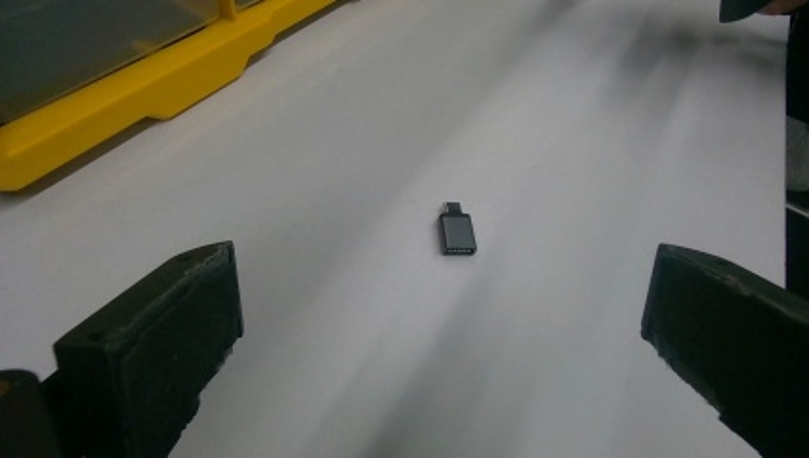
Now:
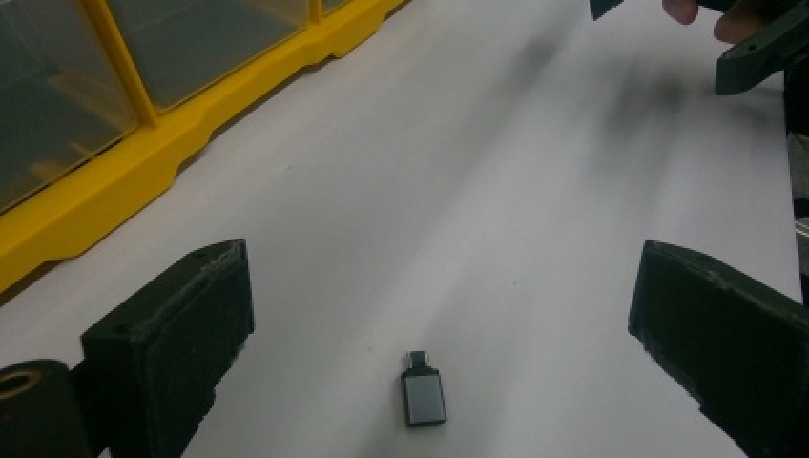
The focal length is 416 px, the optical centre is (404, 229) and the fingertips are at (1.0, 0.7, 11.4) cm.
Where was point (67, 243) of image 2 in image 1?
[162, 105]
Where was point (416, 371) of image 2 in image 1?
[452, 214]
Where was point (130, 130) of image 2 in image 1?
[213, 19]
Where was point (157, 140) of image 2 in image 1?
[234, 30]
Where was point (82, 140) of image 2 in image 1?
[175, 21]
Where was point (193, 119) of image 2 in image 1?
[264, 17]
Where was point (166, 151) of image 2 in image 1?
[241, 41]
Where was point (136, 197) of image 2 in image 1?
[214, 78]
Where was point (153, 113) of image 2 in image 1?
[233, 8]
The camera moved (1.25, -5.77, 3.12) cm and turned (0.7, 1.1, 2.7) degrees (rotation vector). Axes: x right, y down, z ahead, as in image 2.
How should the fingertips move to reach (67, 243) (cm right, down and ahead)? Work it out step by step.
Match in image 1: (162, 105)
Lens distortion: small
With the camera's turn undone = (162, 105) rotated by (-0.7, -1.1, -2.7) degrees = (147, 121)
Disparity in y = 121 - 243 = -122 px
Pixels from centre = 121 - 229 = -108 px
Depth = (focal length * move down - pixels from centre * move ahead) / disparity = (416 * (-5.77) - (-108) * 3.12) / (-122) = (-2400.32 - (-336.96)) / (-122) = -2063.36 / (-122) = 16.9 cm
Right of the camera ~ -13.9 cm
Down from the camera ~ 0.6 cm
From the fingertips = (right, down, depth) - fingertips = (-13.9, 0.6, 16.9) - (1.0, 0.7, 11.4) = (-14.9, -0.1, 5.5) cm
Between the fingers? no
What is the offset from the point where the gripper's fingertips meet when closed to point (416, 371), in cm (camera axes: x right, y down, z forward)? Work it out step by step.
Match in image 1: (452, 214)
Lens distortion: small
With the camera's turn undone = (452, 214) rotated by (-0.7, -1.1, -2.7) degrees = (443, 217)
Disparity in y = 217 - 371 = -154 px
Pixels from centre = 217 - 229 = -12 px
Depth = (focal length * move down - pixels from centre * move ahead) / disparity = (416 * (-5.77) - (-12) * 3.12) / (-154) = (-2400.32 - (-37.44)) / (-154) = -2362.88 / (-154) = 15.3 cm
Right of the camera = (x - centre x) * depth / focal length = (416 - 404) * 15.3 / 416 = 0.4 cm
Down from the camera = (y - centre y) * depth / focal length = (371 - 229) * 15.3 / 416 = 5.2 cm
From the fingertips = (right, down, depth) - fingertips = (0.4, 5.2, 15.3) - (1.0, 0.7, 11.4) = (-0.6, 4.5, 3.9) cm
Between the fingers? no
